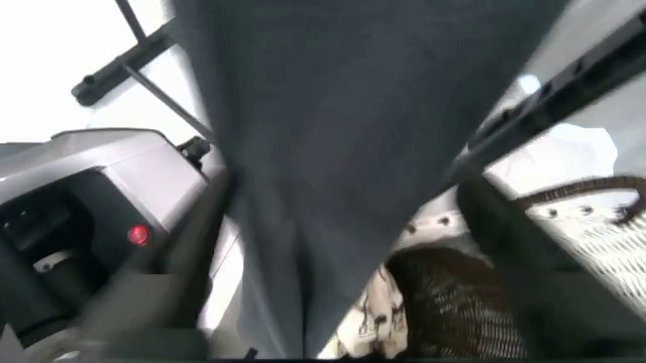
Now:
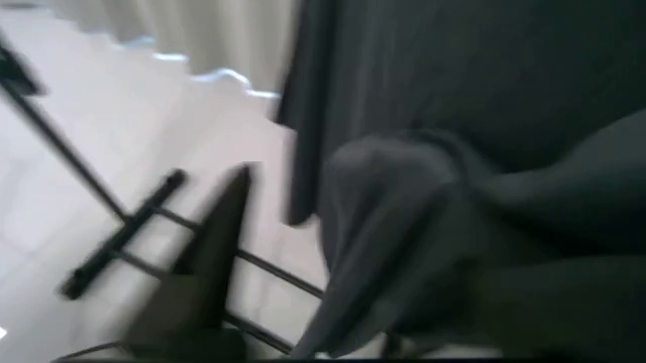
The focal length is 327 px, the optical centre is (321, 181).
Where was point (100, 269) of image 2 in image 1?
[113, 82]
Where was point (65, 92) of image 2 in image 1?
out of view
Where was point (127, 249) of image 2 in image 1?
[141, 70]
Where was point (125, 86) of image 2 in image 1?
out of view
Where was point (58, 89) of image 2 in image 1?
out of view
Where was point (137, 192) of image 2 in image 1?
[157, 16]
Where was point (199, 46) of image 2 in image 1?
out of view
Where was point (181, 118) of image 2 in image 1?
out of view
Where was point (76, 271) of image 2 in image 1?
[85, 77]
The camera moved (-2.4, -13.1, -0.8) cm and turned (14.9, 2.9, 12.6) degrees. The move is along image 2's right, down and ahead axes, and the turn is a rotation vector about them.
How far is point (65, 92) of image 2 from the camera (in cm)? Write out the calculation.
Match in image 1: out of view, so can't triangulate
Depth ≈ 110.2 cm
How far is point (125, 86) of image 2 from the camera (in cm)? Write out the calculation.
Match in image 1: out of view, so can't triangulate
Depth ≈ 113.8 cm
